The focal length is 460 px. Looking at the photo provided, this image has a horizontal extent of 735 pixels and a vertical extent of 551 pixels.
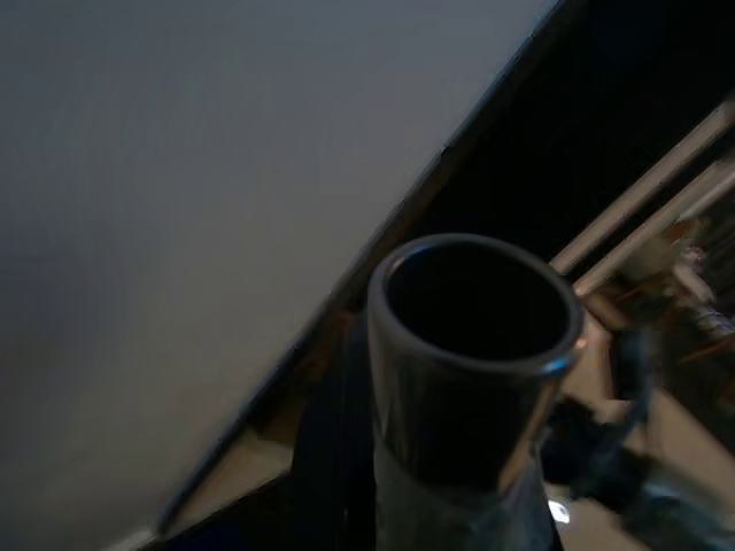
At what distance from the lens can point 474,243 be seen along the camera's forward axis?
68mm

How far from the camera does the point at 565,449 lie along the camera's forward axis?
1.038 ft

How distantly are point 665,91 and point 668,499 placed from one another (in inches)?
29.79

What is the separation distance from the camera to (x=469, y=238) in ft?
0.225

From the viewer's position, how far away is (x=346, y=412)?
0.071 m

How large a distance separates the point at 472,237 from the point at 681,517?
33.6cm

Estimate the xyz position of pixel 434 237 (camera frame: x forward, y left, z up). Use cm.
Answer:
(6.8, -1.0, 0.6)

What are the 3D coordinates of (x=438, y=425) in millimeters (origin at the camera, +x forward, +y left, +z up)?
(60, -9, -20)

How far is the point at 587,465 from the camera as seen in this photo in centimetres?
31.0

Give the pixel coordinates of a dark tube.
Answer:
(477, 344)

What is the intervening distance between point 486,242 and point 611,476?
313mm

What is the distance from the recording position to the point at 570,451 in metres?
0.316

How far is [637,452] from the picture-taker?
314mm

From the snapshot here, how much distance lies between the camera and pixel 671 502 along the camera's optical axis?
0.298 meters
